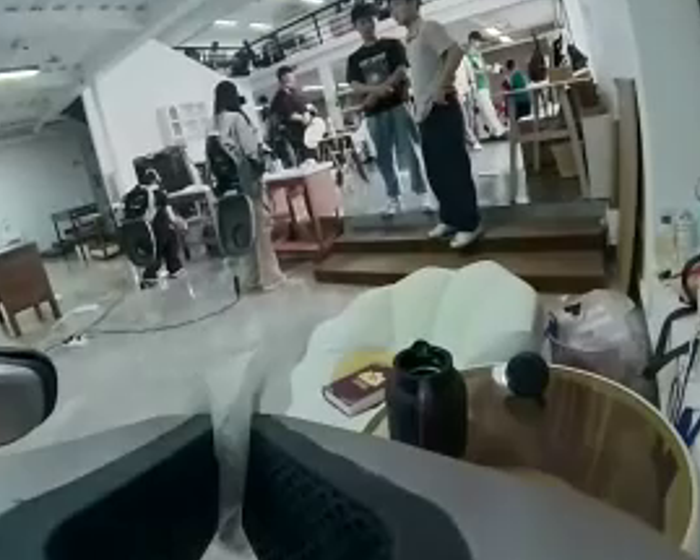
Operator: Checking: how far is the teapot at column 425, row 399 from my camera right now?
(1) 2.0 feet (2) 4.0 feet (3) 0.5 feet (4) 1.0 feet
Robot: 1
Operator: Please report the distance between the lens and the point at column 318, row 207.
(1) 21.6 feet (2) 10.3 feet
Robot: 2
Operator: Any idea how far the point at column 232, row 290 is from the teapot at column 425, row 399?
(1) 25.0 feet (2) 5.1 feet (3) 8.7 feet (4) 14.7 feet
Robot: 3
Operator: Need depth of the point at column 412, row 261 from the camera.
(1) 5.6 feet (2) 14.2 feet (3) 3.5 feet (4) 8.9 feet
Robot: 4
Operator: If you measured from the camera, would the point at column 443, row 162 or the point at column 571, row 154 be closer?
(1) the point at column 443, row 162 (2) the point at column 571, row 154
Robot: 1
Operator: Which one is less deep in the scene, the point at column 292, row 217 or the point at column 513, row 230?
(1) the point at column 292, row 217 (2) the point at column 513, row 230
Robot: 2
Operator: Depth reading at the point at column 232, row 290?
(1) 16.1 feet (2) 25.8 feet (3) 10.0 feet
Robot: 3
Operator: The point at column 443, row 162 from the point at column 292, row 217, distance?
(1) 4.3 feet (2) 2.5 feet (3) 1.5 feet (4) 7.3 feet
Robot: 1
